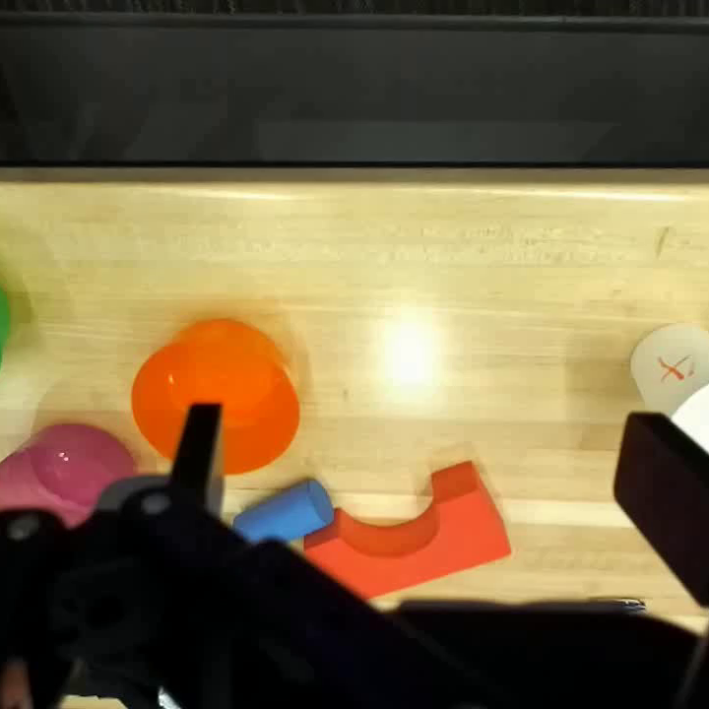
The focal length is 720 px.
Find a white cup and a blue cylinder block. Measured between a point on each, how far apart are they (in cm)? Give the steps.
White cup: at (683, 365), depth ~ 45.2 cm
Blue cylinder block: at (285, 511), depth ~ 56.8 cm
Difference in the image plane ~ 27.6 cm
Depth difference = 56.8 - 45.2 = 11.6 cm
Straight-line distance = sqrt(difference in the image plane**2 + depth difference**2) = sqrt(27.6**2 + 11.6**2) = 29.9 cm
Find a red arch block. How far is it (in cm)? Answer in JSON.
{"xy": [437, 542], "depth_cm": 56.6}
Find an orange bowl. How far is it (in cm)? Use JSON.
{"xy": [222, 385], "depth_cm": 54.2}
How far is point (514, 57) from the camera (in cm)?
131.5
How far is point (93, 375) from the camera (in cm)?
54.9
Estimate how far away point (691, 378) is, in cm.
43.6
